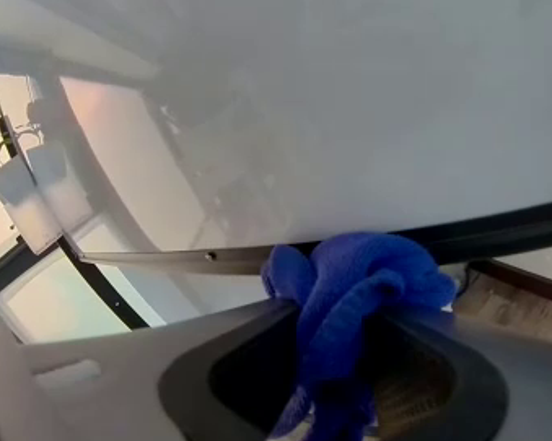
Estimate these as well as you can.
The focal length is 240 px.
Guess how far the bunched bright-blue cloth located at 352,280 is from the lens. The depth is 9.2 cm.
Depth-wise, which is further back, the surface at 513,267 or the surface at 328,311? The surface at 513,267 is more distant.
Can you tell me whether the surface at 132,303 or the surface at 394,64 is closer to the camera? The surface at 394,64 is closest.
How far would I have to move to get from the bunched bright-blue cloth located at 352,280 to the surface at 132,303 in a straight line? Just about 83.3 cm.
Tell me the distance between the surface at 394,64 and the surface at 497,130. roughly 3.6 cm
